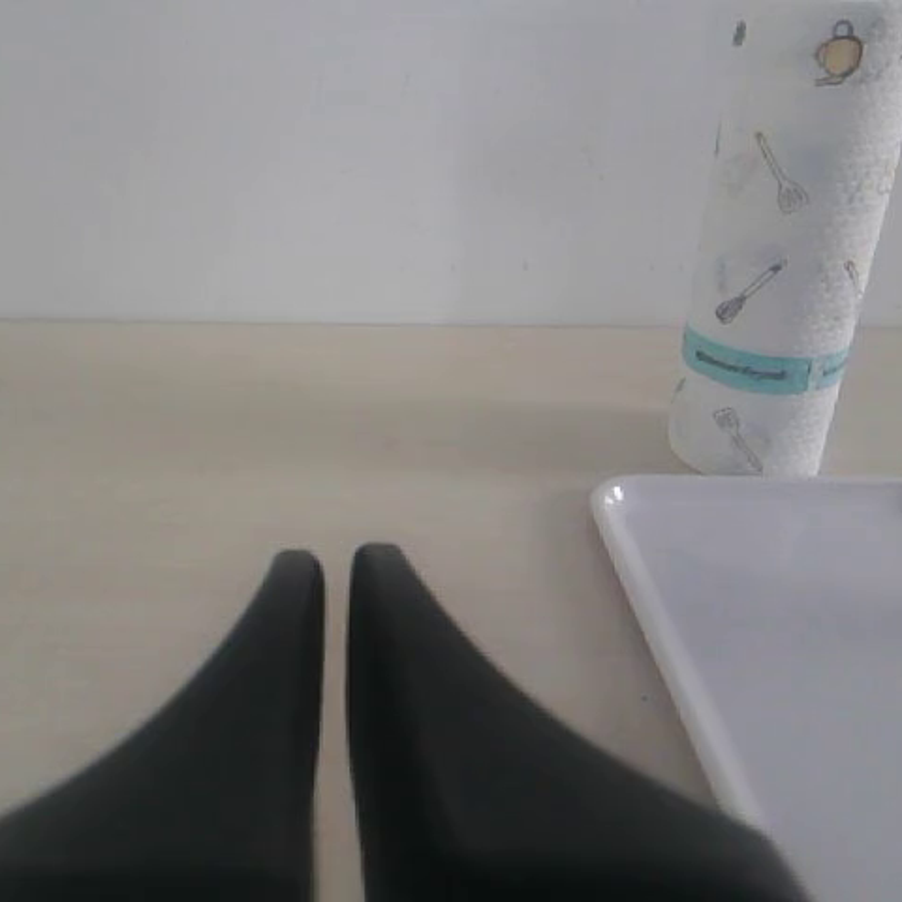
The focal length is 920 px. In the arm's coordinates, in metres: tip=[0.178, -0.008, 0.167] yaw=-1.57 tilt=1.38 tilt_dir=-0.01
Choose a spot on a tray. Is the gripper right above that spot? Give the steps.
Tray: at (792, 621)
Spot straight below the gripper: below the image
Error right in the image ≈ 0.203 m
Error up in the image ≈ 0.215 m
Image right, in the arm's axes = (cos(yaw), sin(yaw)) = (cos(-1.57), sin(-1.57)) = (0.001, -1.000)
Image up, in the arm's axes = (-sin(yaw), cos(yaw)) = (1.000, 0.001)
Move = error right × image right + error up × image up = 0.203 × (0.001, -1.000) + 0.215 × (1.000, 0.001) = (0.215, -0.203) m
New position = tip + move = (0.178, -0.008) + (0.215, -0.203) = (0.393, -0.211) m
Length of the move = √(0.215² + (-0.203)²) = 0.296 m
Lined up (within 0.02 m)? 0.296 ≥ 0.02, so no
